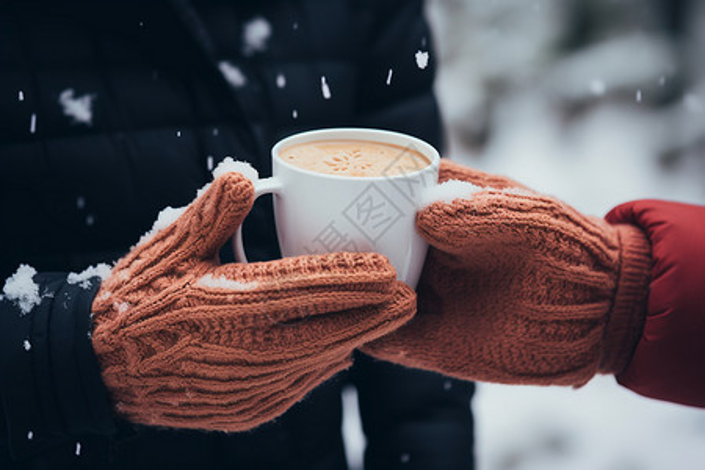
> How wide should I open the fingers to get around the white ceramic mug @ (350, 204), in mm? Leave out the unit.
82
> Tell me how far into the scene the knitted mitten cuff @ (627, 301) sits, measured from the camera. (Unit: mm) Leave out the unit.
492
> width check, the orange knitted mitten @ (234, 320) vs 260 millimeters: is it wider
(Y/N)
N.
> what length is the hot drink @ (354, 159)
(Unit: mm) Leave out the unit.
81
